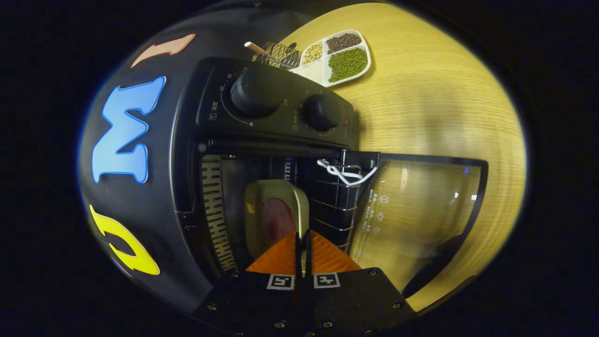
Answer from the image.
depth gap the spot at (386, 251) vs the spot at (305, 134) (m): 0.03
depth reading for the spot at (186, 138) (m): 0.07
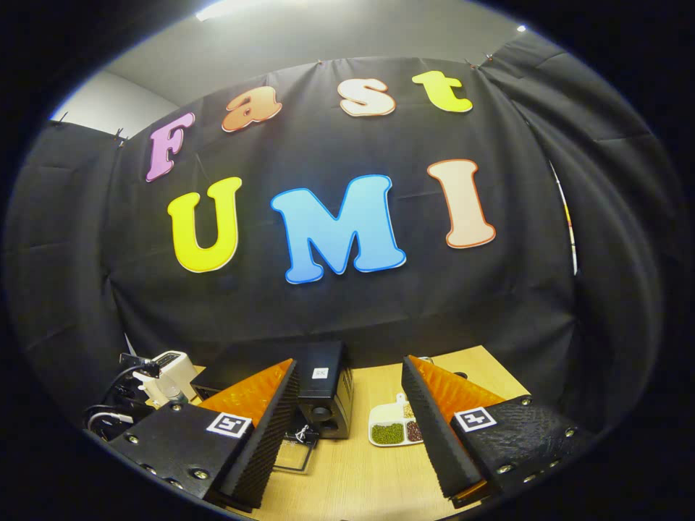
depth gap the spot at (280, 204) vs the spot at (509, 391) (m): 0.26
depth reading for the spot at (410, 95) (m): 0.61
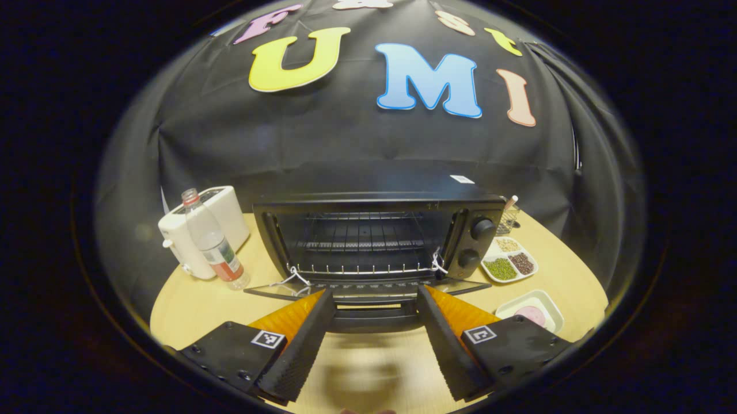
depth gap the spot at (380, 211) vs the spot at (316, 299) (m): 0.08
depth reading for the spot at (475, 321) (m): 0.07
